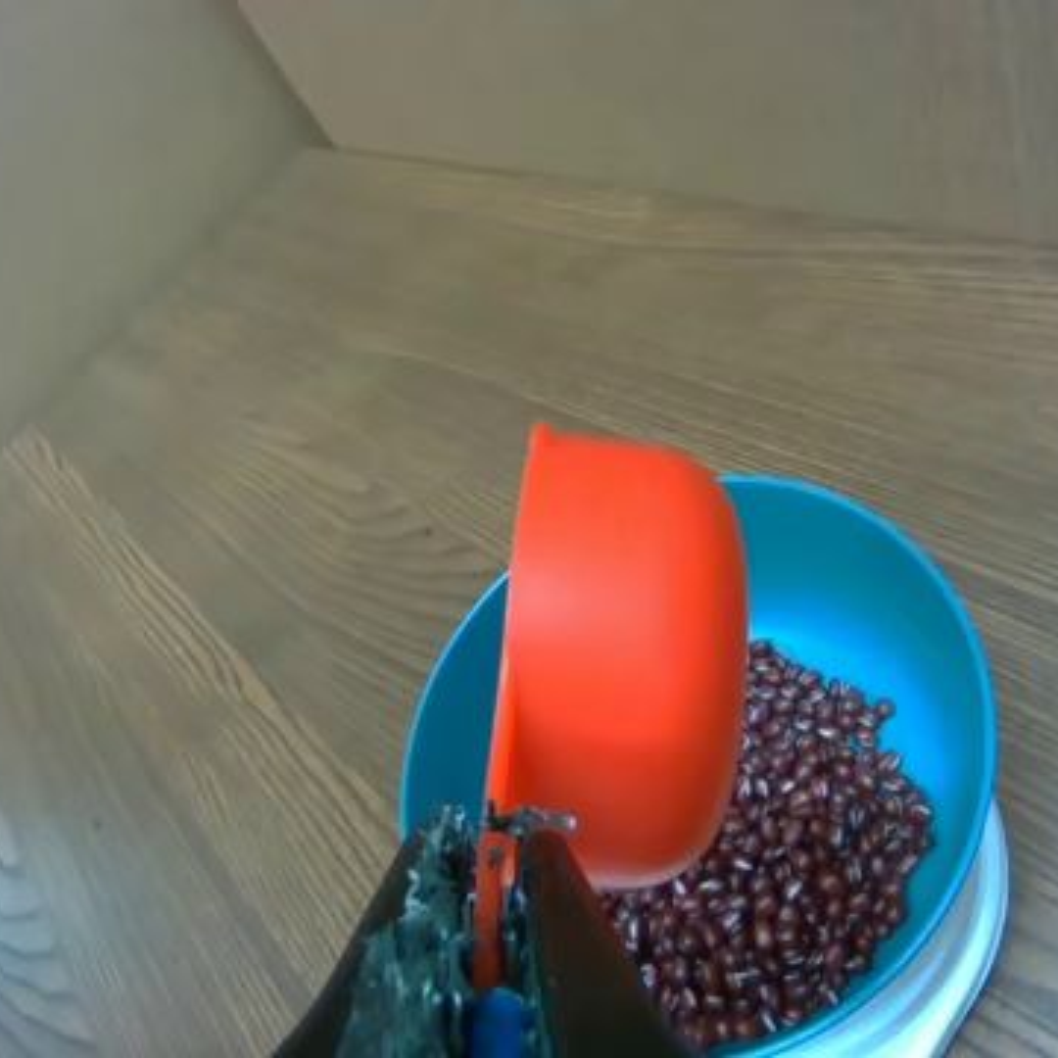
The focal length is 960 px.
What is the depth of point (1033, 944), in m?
0.276
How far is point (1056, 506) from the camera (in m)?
0.349
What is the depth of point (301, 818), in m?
0.439
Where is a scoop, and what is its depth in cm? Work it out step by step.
Location: (627, 583)
Opposite edges: (504, 649), (740, 675)
Apparent size = √((740 - 504)² + (675 - 649)²) = 237 px
Physical size ≈ 3.2 cm
Distance from the camera = focal length · physical size / apparent size = 960 · 3.2 / 237 = 13.0 cm
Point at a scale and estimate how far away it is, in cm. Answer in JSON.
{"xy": [936, 985], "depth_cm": 25.8}
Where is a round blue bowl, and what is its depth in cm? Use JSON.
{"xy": [856, 606], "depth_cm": 29.0}
